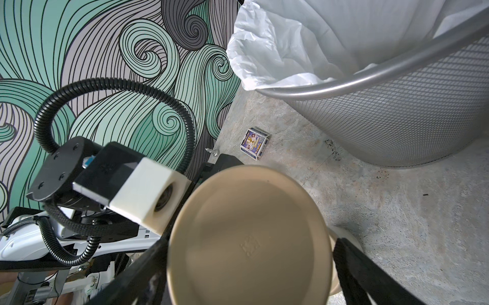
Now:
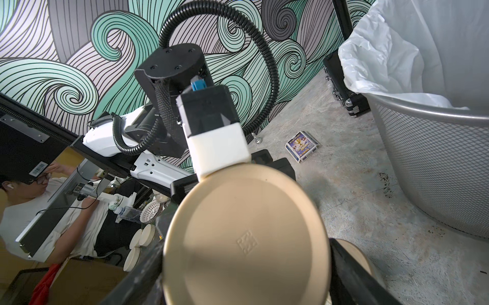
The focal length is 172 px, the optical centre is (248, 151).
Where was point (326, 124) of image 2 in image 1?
[269, 113]
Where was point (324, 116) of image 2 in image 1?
[265, 105]
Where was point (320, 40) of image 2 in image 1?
hidden
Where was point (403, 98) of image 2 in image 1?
[282, 85]
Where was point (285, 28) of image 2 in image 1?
[198, 35]
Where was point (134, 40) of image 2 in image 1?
[25, 107]
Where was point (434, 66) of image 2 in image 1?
[326, 31]
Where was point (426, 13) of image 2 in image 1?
out of view
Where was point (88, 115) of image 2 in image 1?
[2, 213]
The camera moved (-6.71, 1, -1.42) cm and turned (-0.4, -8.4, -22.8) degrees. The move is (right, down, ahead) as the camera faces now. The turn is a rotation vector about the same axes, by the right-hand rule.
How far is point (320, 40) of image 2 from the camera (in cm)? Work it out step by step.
In image 1: hidden, so can't triangulate
Depth by eye: about 74.4 cm
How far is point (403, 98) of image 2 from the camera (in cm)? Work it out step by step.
In image 1: (282, 85)
Lens distortion: small
Corrected for the turn = (282, 85) rotated by (0.4, 8.4, 22.8) degrees = (334, 105)
Disparity in x = 334 - 403 = -69 px
Pixels from centre = 334 - 248 = 86 px
Depth = (focal length * move right - pixels from centre * move ahead) / disparity = (172 * (-6.71) - 86 * (-1.42)) / (-69) = (-1154.12 - (-122.12)) / (-69) = -1032 / (-69) = 15.0 cm
